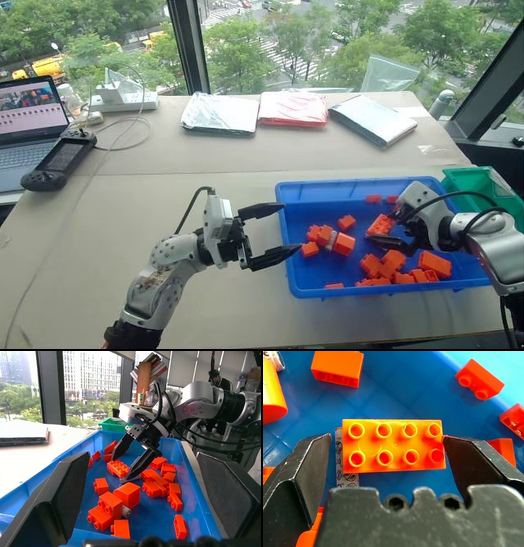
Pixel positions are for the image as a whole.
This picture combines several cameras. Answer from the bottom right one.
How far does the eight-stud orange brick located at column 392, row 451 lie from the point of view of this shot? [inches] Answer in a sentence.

Seen from the camera, the eight-stud orange brick located at column 392, row 451 lies at a depth of 4.0 in.

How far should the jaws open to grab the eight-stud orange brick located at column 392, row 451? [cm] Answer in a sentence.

Side to side, the width of the eight-stud orange brick located at column 392, row 451 is about 2.9 cm.

